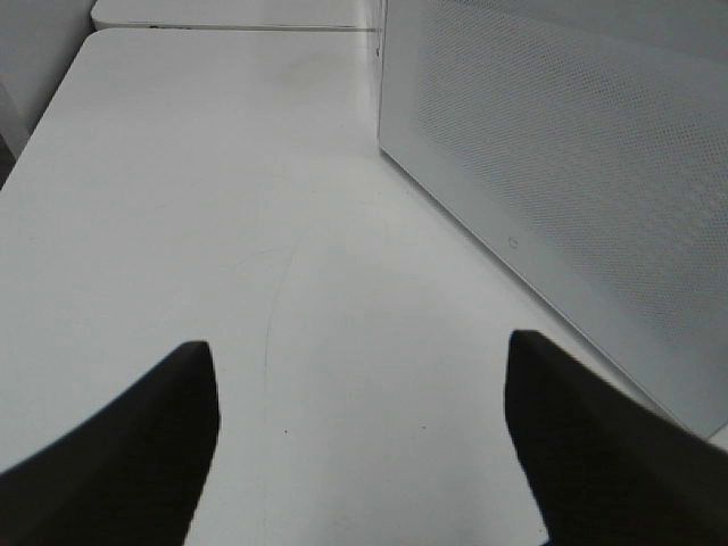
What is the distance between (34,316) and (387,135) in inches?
12.81

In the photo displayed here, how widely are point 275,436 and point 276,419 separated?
0.45 inches

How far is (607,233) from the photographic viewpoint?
0.344 m

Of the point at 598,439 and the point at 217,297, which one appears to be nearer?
the point at 598,439

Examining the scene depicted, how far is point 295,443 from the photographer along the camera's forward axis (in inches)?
14.37

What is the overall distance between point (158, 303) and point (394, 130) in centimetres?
24.9

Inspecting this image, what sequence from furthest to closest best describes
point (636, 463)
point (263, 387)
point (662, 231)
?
1. point (263, 387)
2. point (662, 231)
3. point (636, 463)

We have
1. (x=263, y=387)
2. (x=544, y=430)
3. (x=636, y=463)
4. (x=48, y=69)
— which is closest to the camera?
(x=636, y=463)

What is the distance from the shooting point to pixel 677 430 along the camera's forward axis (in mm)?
79

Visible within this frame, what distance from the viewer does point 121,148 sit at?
21.62 inches

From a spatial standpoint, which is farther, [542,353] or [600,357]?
[600,357]

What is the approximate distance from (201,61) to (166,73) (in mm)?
42

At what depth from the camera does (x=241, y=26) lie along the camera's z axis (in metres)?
0.695

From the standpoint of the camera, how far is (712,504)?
61 millimetres

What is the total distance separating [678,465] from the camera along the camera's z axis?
2.78 inches

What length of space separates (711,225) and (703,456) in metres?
0.252

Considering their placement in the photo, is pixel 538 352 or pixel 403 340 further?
pixel 403 340

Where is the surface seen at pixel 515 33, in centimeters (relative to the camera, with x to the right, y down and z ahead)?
(9.3, -13.0, 34.2)

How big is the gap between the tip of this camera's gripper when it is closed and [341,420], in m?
0.268

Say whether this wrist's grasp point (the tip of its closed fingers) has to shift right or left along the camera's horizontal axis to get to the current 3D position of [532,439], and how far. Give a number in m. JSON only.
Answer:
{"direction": "right", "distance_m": 0.033}

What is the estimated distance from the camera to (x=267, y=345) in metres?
0.411

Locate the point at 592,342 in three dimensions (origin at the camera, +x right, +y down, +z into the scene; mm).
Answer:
(165, 68, 405)

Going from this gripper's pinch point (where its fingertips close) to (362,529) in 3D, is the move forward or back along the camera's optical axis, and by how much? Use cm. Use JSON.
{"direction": "forward", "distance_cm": 21.2}

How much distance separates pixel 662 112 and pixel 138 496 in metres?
0.290

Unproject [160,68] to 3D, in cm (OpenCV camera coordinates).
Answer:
(-22.6, -20.2, 63.7)

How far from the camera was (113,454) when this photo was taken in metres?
0.077

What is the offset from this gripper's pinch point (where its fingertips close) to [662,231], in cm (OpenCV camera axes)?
(16.5, -4.1, 19.0)
